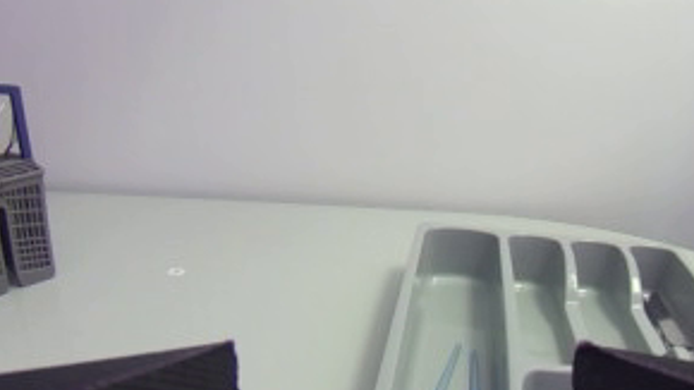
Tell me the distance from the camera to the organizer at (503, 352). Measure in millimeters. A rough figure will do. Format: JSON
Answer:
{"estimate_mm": 357}
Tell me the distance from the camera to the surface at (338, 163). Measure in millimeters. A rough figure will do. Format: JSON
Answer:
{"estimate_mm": 816}
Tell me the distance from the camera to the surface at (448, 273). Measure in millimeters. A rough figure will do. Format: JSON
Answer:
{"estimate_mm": 563}
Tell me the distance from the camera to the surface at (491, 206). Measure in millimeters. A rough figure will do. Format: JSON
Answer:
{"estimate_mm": 809}
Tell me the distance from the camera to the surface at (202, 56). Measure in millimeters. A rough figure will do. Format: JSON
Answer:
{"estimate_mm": 789}
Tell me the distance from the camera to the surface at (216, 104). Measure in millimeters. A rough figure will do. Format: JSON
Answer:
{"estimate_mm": 808}
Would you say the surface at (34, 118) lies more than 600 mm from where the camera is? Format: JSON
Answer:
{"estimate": true}
